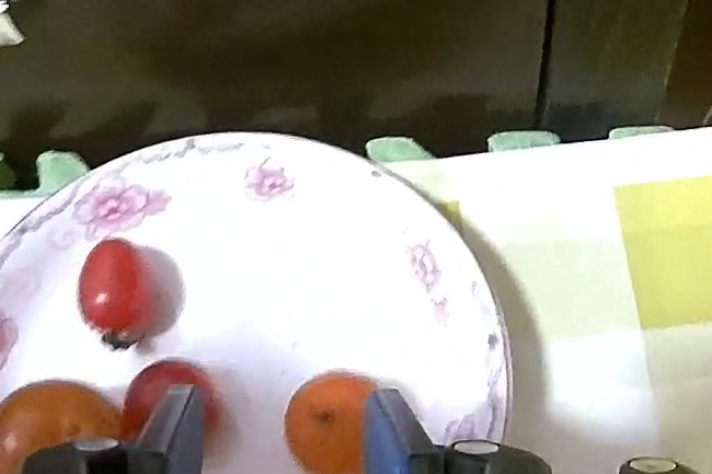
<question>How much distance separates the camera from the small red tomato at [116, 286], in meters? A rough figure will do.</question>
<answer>0.27 meters.</answer>
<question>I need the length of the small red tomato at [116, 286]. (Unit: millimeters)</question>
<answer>37 millimeters.</answer>
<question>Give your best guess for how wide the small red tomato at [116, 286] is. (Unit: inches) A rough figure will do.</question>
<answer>1 inch.</answer>
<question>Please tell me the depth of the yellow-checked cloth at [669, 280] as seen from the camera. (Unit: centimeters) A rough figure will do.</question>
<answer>26 centimeters.</answer>
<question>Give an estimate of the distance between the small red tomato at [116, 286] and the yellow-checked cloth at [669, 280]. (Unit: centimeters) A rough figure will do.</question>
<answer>19 centimeters.</answer>
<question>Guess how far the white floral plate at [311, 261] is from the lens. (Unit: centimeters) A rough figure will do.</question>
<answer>28 centimeters.</answer>
